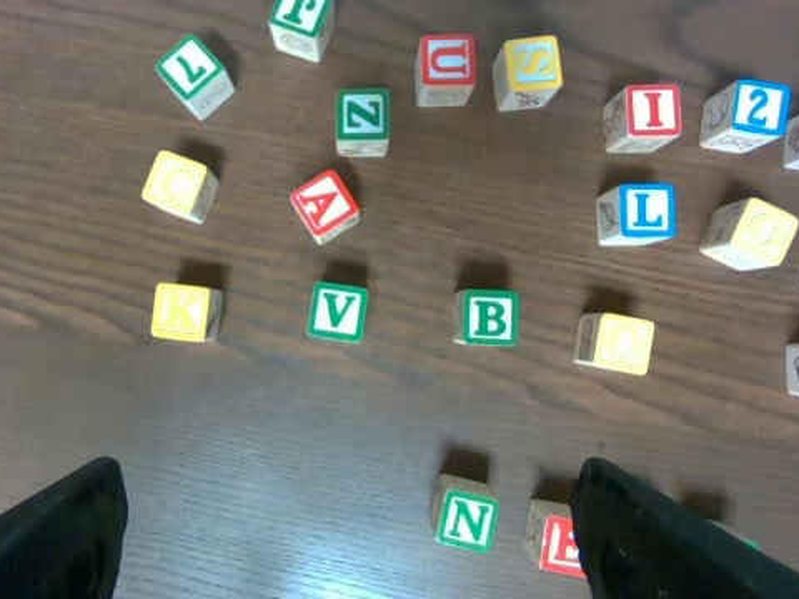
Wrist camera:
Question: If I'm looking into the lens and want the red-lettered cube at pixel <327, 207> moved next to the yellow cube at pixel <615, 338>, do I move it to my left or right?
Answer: Left.

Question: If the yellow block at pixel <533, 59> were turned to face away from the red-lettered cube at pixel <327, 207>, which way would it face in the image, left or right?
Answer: Right.

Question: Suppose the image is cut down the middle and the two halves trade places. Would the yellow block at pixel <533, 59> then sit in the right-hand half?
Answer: No.

